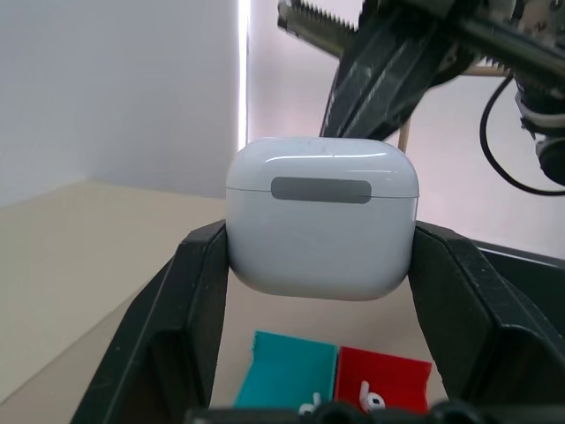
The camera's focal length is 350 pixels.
The real-world width of the white case is close to 2 in.
The camera depth at the white case is 3 in.
